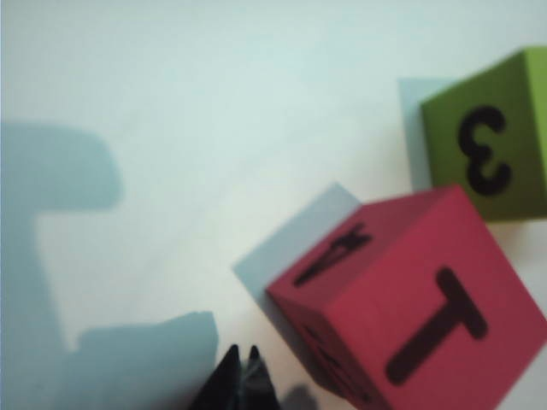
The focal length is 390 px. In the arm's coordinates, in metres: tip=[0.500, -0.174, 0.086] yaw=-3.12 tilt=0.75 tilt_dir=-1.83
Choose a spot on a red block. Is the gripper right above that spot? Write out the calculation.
Red block: at (407, 302)
Spot straight below the gripper: (224, 341)
Error right in the image ≈ 0.037 m
Error up in the image ≈ 0.015 m
Image right, in the arm's axes = (cos(yaw), sin(yaw)) = (cos(-3.12), sin(-3.12)) = (-1.000, -0.022)
Image up, in the arm's axes = (-sin(yaw), cos(yaw)) = (0.022, -1.000)
Move = error right × image right + error up × image up = 0.037 × (-1.000, -0.022) + 0.015 × (0.022, -1.000) = (-0.037, -0.016) m
New position = tip + move = (0.500, -0.174) + (-0.037, -0.016) = (0.463, -0.190) m
Length of the move = √((-0.037)² + (-0.016)²) = 0.040 m
Lined up (within 0.02 m)? 0.040 ≥ 0.02, so no
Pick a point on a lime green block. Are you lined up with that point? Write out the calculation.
Lime green block: at (485, 124)
Spot straight below the gripper: (224, 341)
Error right in the image ≈ 0.080 m
Error up in the image ≈ 0.073 m
Image right, in the arm's axes = (cos(yaw), sin(yaw)) = (cos(-3.12), sin(-3.12)) = (-1.000, -0.022)
Image up, in the arm's axes = (-sin(yaw), cos(yaw)) = (0.022, -1.000)
Move = error right × image right + error up × image up = 0.080 × (-1.000, -0.022) + 0.073 × (0.022, -1.000) = (-0.078, -0.075) m
New position = tip + move = (0.500, -0.174) + (-0.078, -0.075) = (0.422, -0.249) m
Length of the move = √((-0.078)² + (-0.075)²) = 0.108 m
Lined up (within 0.02 m)? 0.108 ≥ 0.02, so no
